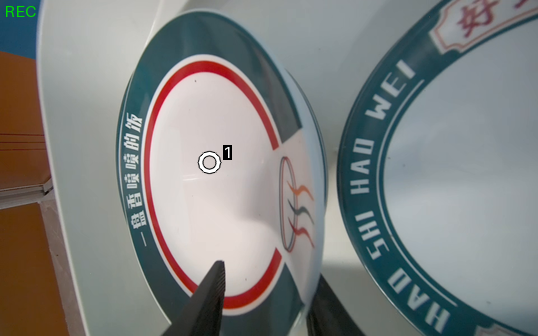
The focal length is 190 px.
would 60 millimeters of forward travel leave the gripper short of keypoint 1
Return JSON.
{"value": true}

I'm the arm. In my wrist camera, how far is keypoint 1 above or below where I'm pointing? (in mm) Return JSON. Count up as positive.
{"up_mm": 19}

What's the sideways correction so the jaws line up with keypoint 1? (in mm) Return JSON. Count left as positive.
{"left_mm": 41}

